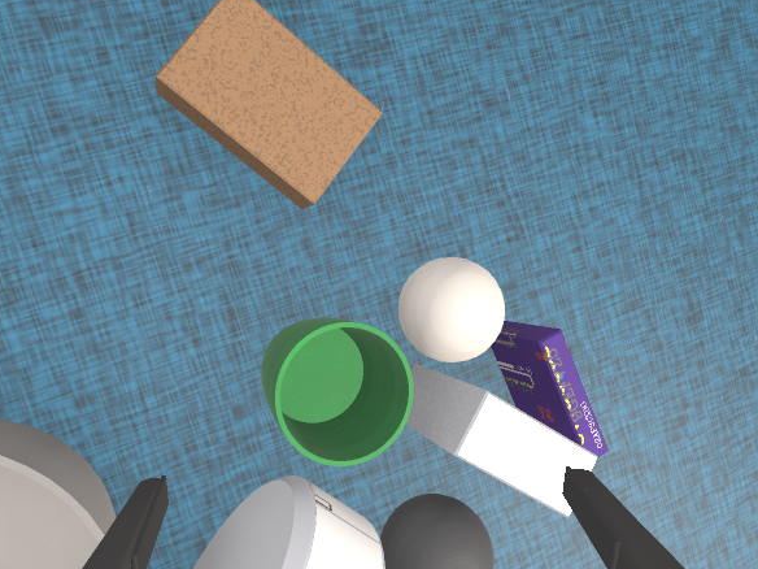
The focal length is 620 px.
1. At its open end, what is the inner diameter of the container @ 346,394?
42 millimeters
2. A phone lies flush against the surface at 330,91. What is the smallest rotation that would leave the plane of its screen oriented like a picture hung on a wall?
90 degrees
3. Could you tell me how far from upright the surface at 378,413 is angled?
2 degrees
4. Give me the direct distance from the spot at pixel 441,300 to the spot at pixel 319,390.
58 millimeters
